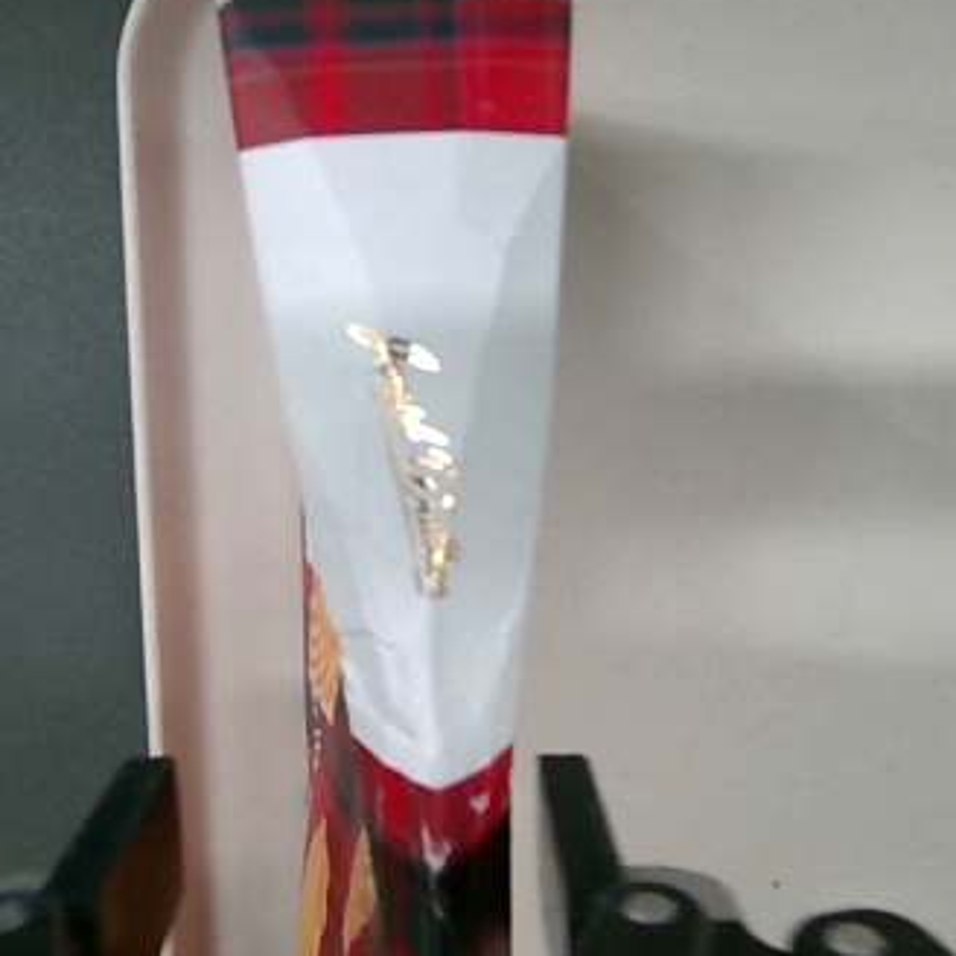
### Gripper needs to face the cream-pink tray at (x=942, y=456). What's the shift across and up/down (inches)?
Right by 4.7 inches and up by 1.4 inches.

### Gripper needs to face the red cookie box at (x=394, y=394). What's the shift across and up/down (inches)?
Right by 0.3 inches and up by 2.5 inches.

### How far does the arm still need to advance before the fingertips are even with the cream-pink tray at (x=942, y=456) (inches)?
Approximately 3.1 inches.

